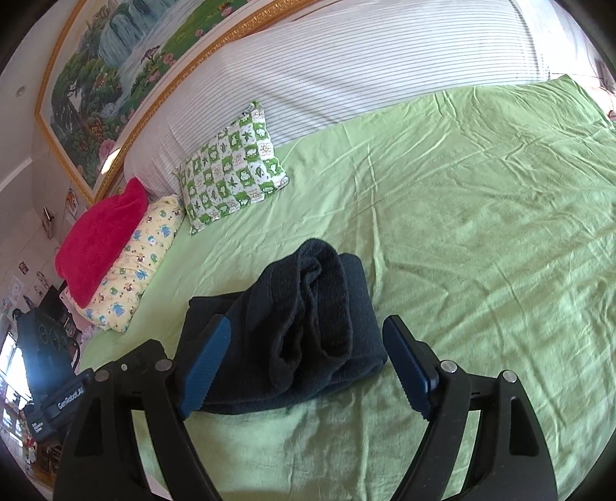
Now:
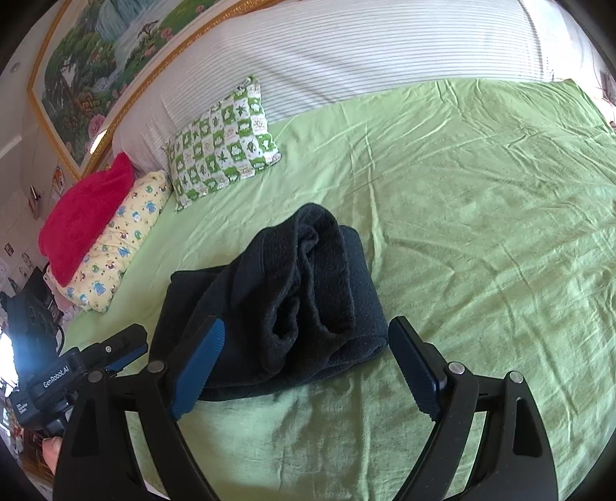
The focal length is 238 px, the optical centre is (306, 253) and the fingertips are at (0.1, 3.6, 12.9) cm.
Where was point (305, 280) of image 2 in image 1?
[308, 310]
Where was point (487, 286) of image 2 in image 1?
[479, 306]
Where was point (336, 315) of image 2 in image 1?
[336, 339]
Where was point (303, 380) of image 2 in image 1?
[310, 395]
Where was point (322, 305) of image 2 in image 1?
[324, 330]
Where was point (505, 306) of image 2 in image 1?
[494, 325]
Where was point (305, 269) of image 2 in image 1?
[308, 300]
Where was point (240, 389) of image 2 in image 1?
[254, 404]
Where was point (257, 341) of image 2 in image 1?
[267, 363]
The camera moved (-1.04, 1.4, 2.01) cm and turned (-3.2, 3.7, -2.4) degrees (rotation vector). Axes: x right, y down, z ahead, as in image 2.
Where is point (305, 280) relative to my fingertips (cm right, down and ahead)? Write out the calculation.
Same point in image 1: (308, 310)
Lens distortion: too large to triangulate
Depth: about 16.4 cm
Right of the camera = (x - centre x) * depth / focal length = (305 - 306) * 16.4 / 238 = -0.1 cm
Down from the camera = (y - centre y) * depth / focal length = (280 - 253) * 16.4 / 238 = 1.9 cm
Offset = (right, down, depth) - fingertips = (-0.1, 1.9, 16.4) - (0.1, 3.6, 12.9) = (-0.2, -1.7, 3.5) cm
Would closing now pinch that exact spot? no
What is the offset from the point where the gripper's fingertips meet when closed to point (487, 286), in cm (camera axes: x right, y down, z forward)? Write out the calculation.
Same point in image 1: (479, 306)
Lens distortion: too large to triangulate
Depth: about 13.6 cm
Right of the camera: about 13.4 cm
Down from the camera: about 2.4 cm
Offset = (right, down, depth) - fingertips = (13.4, 2.4, 13.6) - (0.1, 3.6, 12.9) = (13.3, -1.2, 0.7) cm
Would closing now pinch that exact spot? no
